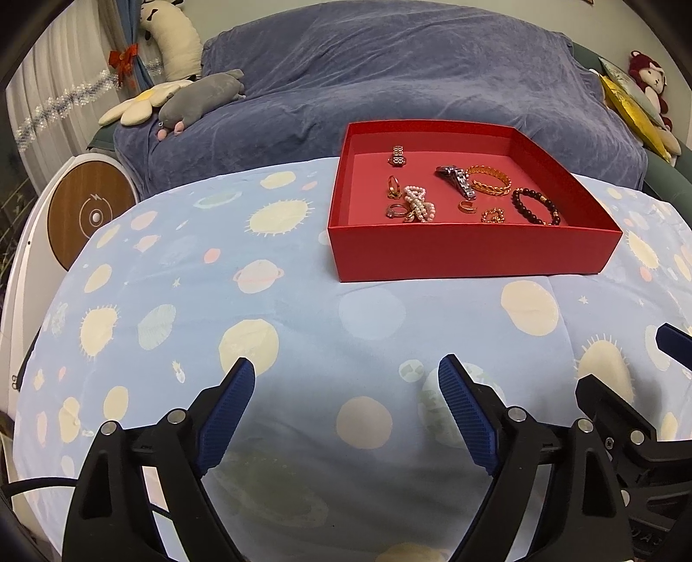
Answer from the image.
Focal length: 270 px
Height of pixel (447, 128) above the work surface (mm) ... 38
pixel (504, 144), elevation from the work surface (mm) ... 23
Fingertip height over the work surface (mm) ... 21
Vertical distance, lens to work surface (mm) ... 143
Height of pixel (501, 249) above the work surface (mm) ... 28
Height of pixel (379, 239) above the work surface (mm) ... 38
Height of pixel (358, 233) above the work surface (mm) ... 43
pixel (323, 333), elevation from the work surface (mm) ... 0
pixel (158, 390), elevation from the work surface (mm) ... 0
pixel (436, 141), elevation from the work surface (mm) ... 18
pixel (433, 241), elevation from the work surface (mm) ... 35
